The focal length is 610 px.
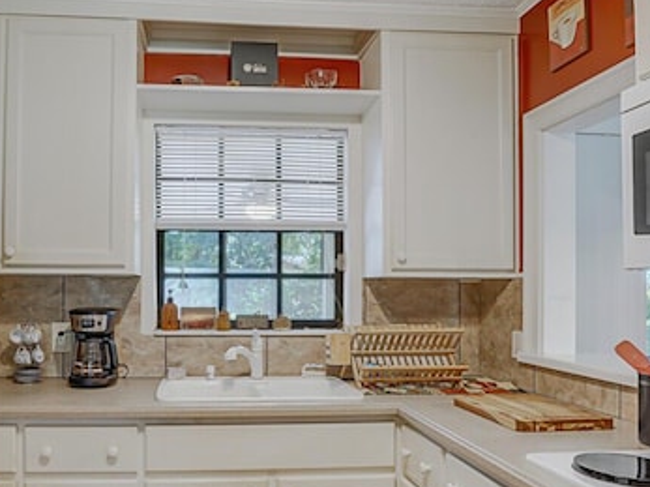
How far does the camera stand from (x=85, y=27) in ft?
7.57

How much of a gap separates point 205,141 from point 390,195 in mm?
881

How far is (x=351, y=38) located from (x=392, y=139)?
59 cm

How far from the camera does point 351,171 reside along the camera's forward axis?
2.88 meters

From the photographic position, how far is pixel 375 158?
267 centimetres

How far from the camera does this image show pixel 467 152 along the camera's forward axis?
8.64 ft

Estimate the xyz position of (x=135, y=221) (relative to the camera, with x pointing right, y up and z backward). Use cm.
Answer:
(-76, 9, -236)

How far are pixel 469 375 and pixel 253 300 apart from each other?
104cm

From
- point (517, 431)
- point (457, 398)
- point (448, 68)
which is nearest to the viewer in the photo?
point (517, 431)

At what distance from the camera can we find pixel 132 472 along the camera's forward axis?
78.1 inches

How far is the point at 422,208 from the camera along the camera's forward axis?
258 centimetres

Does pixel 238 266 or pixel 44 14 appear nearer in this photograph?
pixel 44 14

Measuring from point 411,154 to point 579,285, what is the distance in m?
0.89

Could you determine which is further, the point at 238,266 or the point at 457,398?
the point at 238,266

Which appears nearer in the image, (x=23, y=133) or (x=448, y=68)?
(x=23, y=133)

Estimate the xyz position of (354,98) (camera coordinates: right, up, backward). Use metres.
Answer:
(0.11, 0.61, -2.67)

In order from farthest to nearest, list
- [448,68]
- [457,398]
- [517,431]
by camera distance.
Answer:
[448,68] → [457,398] → [517,431]

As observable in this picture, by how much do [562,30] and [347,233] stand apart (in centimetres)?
113

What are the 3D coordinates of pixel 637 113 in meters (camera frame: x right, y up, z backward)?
(0.65, 0.27, -1.41)

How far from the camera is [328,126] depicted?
2.86 m

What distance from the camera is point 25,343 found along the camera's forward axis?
2.37 meters

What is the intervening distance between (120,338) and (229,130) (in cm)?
106

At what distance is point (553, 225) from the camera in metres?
2.55
